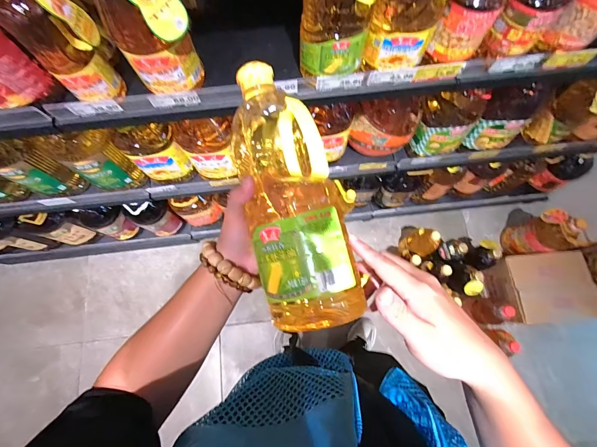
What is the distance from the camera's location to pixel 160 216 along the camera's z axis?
3.827 ft

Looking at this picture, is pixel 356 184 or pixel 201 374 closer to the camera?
pixel 356 184

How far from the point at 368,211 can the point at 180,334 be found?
1.11 metres

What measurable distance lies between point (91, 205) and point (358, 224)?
1103mm

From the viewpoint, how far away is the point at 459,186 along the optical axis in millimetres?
1253

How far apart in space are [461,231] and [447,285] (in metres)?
0.43

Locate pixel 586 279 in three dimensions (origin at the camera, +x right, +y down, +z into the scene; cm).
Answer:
(118.7, 23.1, 126.0)

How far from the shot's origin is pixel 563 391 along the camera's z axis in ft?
4.25

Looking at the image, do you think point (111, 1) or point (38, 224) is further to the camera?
point (38, 224)

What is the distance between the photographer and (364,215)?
137.5cm

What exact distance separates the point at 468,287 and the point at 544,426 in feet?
3.36

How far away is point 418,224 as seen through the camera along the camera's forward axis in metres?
1.48

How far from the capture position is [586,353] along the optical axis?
4.245 ft

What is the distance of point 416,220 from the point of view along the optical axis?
4.780ft

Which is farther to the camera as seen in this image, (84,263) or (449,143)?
(84,263)

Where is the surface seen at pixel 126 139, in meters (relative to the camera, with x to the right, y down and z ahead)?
(-0.453, -0.222, 0.804)

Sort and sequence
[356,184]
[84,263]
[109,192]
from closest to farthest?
[109,192]
[356,184]
[84,263]

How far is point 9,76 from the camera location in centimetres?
51.9

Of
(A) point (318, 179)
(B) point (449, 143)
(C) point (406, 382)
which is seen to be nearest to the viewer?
(A) point (318, 179)

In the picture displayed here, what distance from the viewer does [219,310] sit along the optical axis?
0.36 meters

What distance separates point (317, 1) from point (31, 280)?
1.76 m

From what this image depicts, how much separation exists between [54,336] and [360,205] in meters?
1.62

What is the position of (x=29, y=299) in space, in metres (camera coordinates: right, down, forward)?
(-1.306, 0.367, 1.479)
